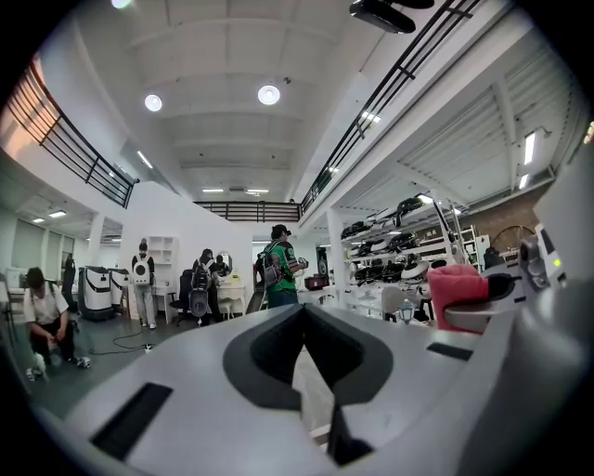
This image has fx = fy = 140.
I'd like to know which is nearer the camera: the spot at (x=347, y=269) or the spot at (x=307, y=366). spot at (x=307, y=366)
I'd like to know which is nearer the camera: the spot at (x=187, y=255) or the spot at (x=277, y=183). spot at (x=187, y=255)
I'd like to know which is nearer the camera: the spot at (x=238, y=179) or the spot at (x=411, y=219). spot at (x=411, y=219)
